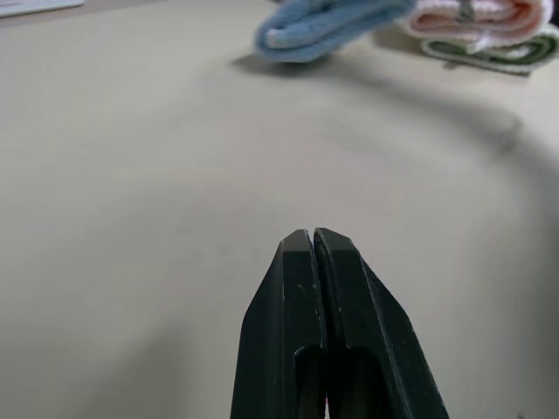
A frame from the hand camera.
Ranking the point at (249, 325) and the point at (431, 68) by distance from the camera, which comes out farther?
point at (431, 68)

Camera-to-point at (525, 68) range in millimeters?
429

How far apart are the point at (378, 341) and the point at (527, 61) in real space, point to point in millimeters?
529

